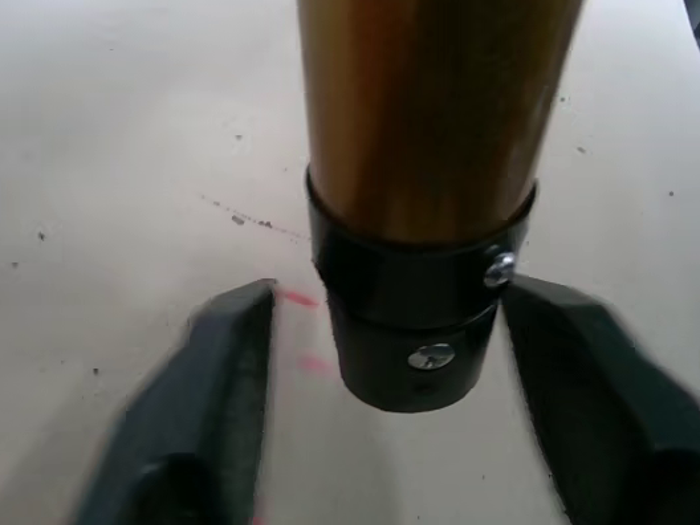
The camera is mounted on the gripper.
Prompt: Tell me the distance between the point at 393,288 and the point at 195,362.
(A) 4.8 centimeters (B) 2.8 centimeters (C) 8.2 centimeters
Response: B

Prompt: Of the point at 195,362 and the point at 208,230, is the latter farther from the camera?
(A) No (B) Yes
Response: B

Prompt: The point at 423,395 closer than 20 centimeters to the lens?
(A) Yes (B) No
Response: A

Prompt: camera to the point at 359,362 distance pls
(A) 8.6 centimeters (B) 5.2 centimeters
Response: A

